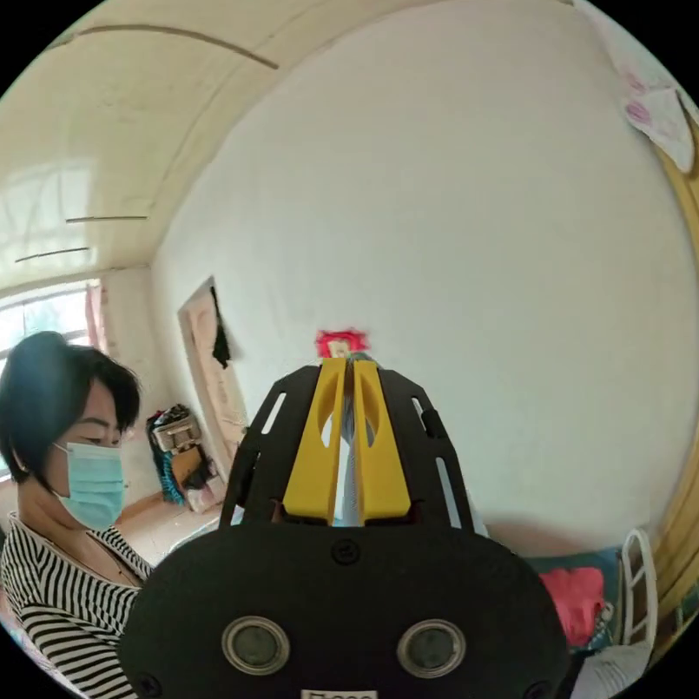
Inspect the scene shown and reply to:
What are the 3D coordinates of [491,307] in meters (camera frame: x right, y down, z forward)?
(0.503, -0.154, 0.781)

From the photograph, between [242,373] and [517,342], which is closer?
[517,342]

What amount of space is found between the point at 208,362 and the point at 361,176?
236.5cm

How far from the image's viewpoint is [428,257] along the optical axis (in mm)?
882

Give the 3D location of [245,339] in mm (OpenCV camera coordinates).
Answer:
(-775, -84, 1723)

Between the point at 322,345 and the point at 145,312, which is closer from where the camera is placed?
the point at 322,345

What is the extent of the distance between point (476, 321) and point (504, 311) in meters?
0.113

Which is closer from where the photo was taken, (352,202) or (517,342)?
(517,342)

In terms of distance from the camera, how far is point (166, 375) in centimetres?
344.2

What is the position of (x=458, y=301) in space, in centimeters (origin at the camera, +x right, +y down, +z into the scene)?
(40.3, -18.1, 85.1)

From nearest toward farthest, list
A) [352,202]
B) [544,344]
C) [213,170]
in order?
[544,344]
[352,202]
[213,170]

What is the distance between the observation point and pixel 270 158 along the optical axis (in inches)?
48.80

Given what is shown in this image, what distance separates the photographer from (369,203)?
0.971m

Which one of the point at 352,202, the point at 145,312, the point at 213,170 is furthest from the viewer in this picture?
the point at 145,312

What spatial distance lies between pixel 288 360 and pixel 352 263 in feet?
2.373

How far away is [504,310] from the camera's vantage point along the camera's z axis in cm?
75.2

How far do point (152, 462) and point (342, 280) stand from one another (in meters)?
4.315

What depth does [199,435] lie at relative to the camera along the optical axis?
9.659ft

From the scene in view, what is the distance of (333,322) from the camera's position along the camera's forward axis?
4.038 ft

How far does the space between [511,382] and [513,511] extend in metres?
0.630

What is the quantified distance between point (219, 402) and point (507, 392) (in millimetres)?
2767

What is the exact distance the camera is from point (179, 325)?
257.8 centimetres

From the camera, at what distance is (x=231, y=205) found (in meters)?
1.546
